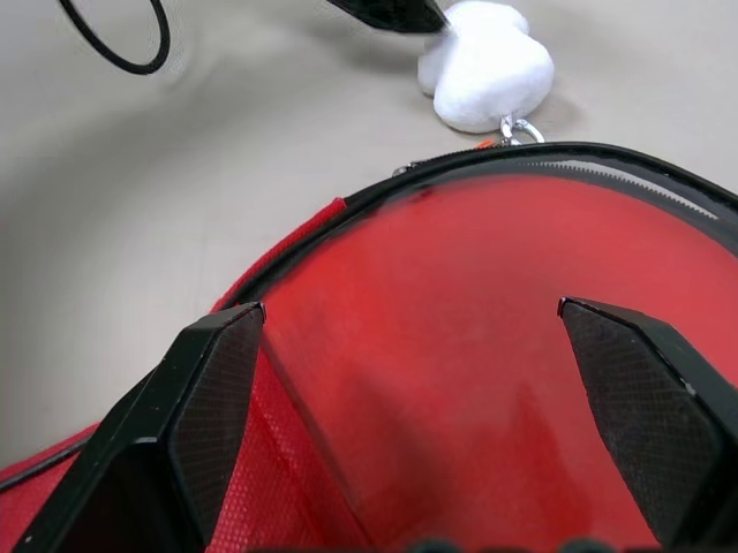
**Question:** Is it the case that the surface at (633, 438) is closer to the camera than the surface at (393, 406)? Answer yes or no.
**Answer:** yes

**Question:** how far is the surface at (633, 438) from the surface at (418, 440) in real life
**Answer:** 0.062 m

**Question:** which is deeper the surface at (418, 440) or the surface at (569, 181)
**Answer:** the surface at (569, 181)

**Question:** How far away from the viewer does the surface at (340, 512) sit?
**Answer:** 0.123 m

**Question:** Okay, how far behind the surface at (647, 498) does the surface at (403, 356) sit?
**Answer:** 0.060 m

